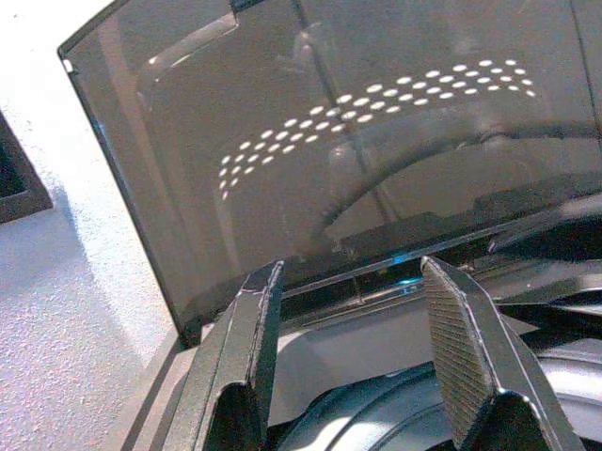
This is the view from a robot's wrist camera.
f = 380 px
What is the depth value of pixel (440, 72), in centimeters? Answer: The camera is 31.0 centimeters from pixel (440, 72).
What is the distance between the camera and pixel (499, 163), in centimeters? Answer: It's roughly 33.3 centimeters from the lens.
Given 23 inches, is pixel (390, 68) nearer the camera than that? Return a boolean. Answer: true
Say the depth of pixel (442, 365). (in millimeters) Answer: About 92 millimeters from the camera.
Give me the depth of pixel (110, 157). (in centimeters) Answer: Depth: 32.7 centimeters.
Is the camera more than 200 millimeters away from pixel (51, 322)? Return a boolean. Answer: true
